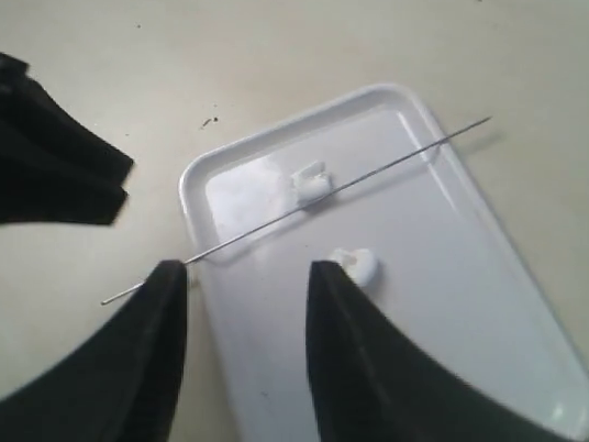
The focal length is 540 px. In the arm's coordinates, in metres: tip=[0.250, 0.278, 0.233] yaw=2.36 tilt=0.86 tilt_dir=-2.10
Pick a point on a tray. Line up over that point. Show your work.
Tray: pixel (456, 288)
Where the gripper would land: (351, 382)
Error right in the picture ≈ 0.070 m
Error up in the picture ≈ 0.055 m
Picture right, in the arm's axes = (cos(yaw), sin(yaw)) = (cos(2.36), sin(2.36)) = (-0.710, 0.704)
Picture up, in the arm's axes = (-sin(yaw), cos(yaw)) = (-0.704, -0.710)
Move = error right × picture right + error up × picture up = 0.070 × (-0.710, 0.704) + 0.055 × (-0.704, -0.710) = (-0.088, 0.010) m
Goal = tip + move = (0.250, 0.278) + (-0.088, 0.010) = (0.162, 0.288) m
Distance to move = √((-0.088)² + 0.010²) = 0.089 m
Lined up to begin with (within 0.02 m)? 0.089 ≥ 0.02, so no
